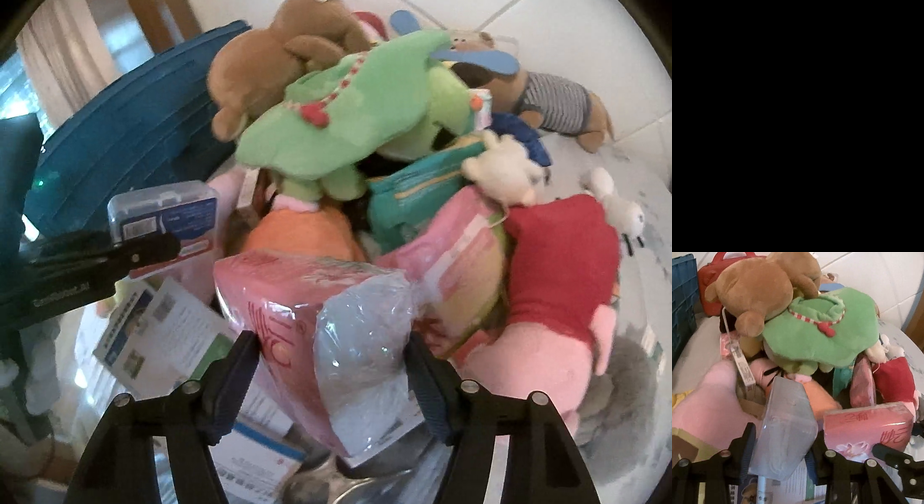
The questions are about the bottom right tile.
the green plush toy at x=823, y=336 to the pink plush toy at x=712, y=410 straight line (centimetres) = 17.6
the pink plush toy at x=712, y=410 compared to the green plush toy at x=823, y=336, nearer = pink plush toy
closest between the brown teddy bear at x=763, y=285 and the surface at x=676, y=330 = brown teddy bear at x=763, y=285
measured distance the brown teddy bear at x=763, y=285 to the surface at x=895, y=409 (centimetres) = 22.8
